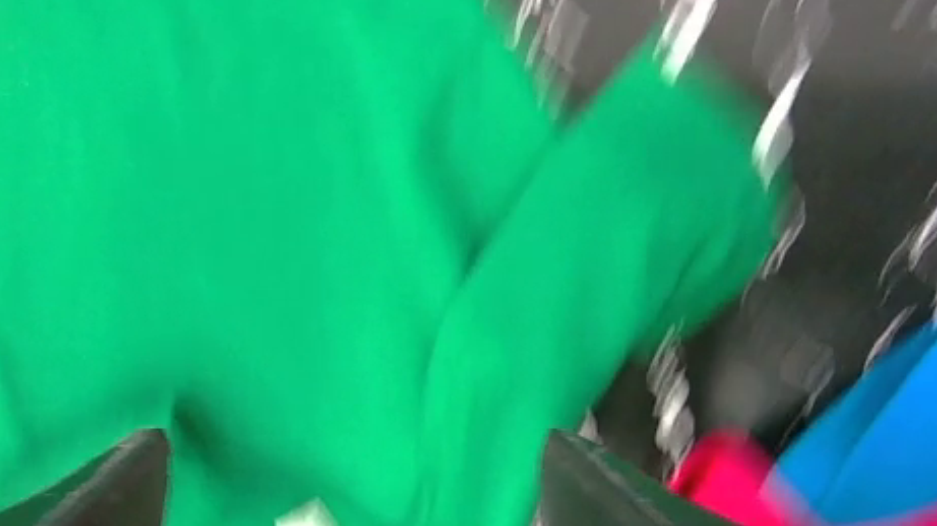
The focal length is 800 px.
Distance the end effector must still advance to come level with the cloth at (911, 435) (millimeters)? 65
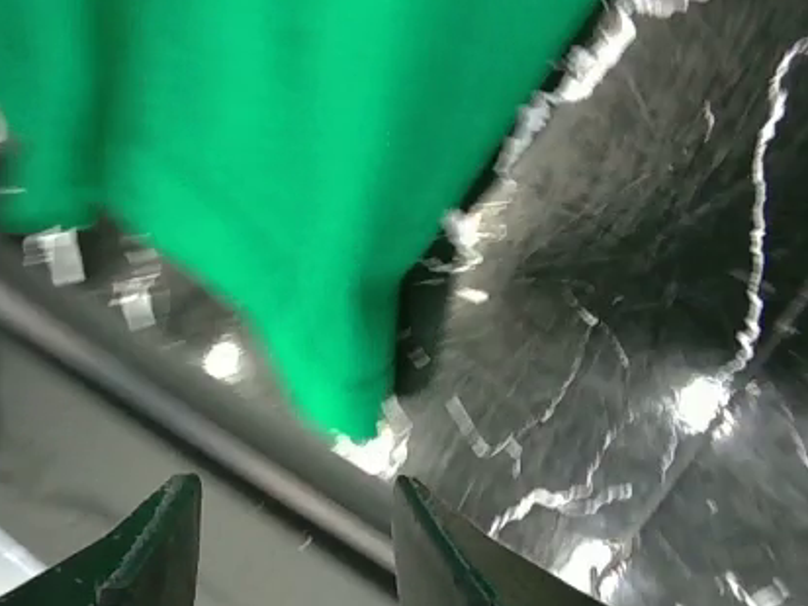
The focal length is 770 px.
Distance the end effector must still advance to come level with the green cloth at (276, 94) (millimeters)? 85
